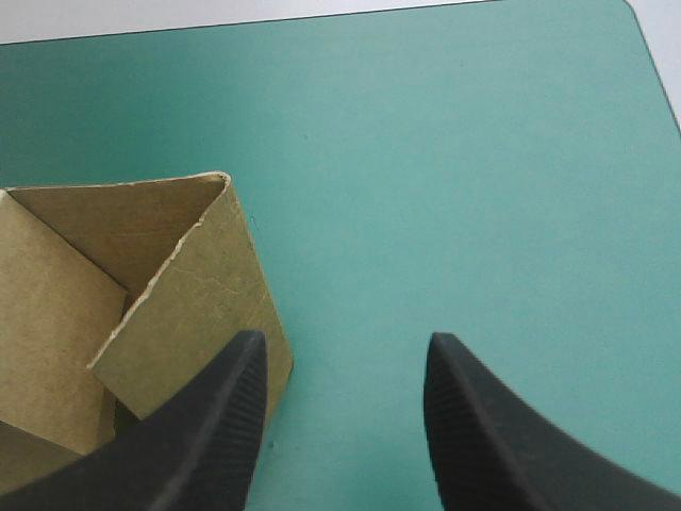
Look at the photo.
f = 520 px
| distance from camera to pixel <37, 76> | 51.8 cm. |
| viewer distance to pixel <210, 148> | 46.3 cm. |
| camera-nearest of pixel <202, 480> and pixel <579, 119> | Pixel <202, 480>. |
| sensor-to-pixel <381, 71> distance | 47.9 cm. |
| range to pixel <496, 82> | 46.3 cm. |
| depth of pixel <149, 134> | 47.6 cm. |
